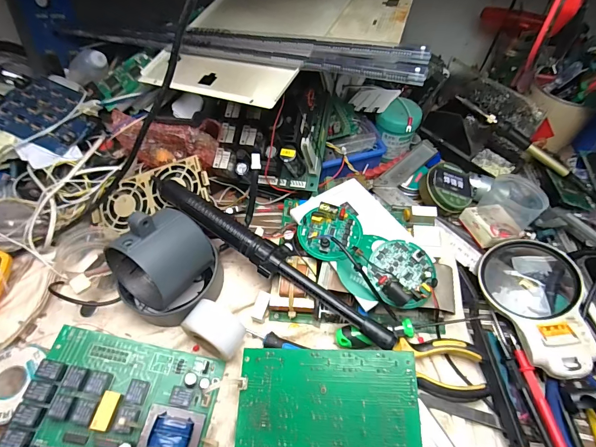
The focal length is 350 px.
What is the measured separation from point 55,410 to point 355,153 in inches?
16.46

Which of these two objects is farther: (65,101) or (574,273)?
(65,101)

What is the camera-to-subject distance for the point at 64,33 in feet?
1.677

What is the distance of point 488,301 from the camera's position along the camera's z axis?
1.298ft

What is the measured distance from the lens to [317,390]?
315mm

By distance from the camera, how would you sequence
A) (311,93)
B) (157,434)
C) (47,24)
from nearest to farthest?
(157,434) < (311,93) < (47,24)

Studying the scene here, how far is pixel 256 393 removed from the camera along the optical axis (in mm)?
326

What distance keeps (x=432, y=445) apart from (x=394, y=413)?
37 millimetres

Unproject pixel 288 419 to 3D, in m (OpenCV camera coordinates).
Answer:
(-0.008, 0.175, 0.312)

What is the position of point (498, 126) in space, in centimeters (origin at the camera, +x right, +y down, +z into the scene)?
(28.1, -13.5, 48.5)

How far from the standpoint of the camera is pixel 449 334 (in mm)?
371

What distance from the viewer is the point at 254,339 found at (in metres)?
0.379

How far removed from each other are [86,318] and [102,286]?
0.122ft

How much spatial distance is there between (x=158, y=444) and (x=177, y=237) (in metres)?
0.177

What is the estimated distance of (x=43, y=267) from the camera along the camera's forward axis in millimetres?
409

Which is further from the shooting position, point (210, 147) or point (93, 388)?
point (210, 147)

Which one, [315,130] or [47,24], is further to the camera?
[47,24]

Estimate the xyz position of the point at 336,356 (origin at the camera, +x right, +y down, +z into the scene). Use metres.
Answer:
(0.036, 0.123, 0.322)

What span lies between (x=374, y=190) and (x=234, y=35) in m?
0.254

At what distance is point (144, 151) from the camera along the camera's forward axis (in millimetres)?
434

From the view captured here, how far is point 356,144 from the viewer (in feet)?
1.545

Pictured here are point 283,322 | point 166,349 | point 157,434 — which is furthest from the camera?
point 283,322

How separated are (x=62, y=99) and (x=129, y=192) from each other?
18.6 centimetres
